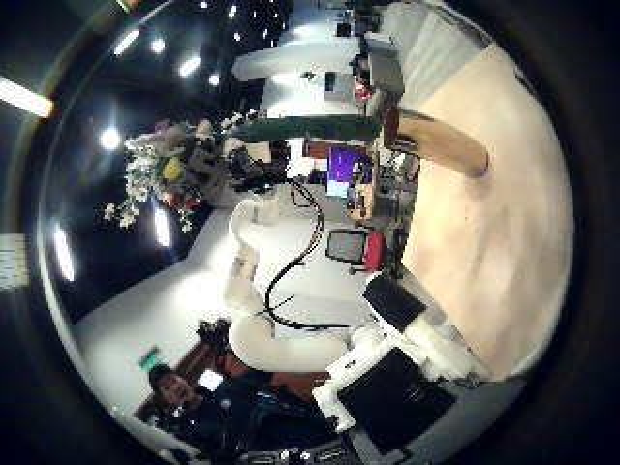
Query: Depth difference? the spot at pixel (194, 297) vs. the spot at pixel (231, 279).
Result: approximately 1.07 m
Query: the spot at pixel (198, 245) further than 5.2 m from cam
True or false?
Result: false
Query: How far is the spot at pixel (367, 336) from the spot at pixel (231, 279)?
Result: approximately 0.37 m
